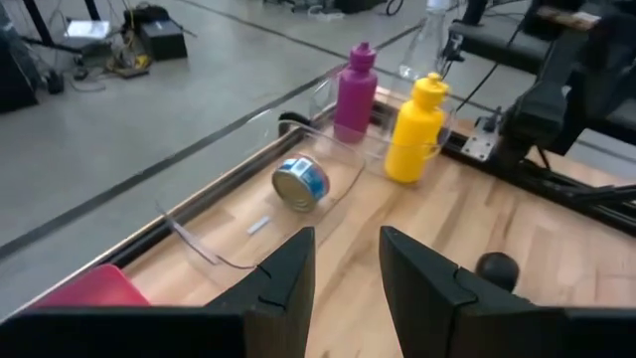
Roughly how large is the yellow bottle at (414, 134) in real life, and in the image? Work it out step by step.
True size ≈ 19.4 cm
Endpoints: (400, 181), (435, 73)
Size in pixels = sqrt((435 - 400)^2 + (181 - 73)^2) = 114 px
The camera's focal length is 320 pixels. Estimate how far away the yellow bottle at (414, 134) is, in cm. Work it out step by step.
Distance from the camera = focal length * true size / size in pixels = 320 * 19.4 / 114 = 54.5 cm
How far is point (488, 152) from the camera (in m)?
0.65
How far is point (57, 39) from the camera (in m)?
2.70
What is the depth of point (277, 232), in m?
0.49
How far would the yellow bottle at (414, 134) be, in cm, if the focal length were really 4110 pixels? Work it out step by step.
Distance from the camera = focal length * true size / size in pixels = 4110 * 19.4 / 114 = 699.4 cm
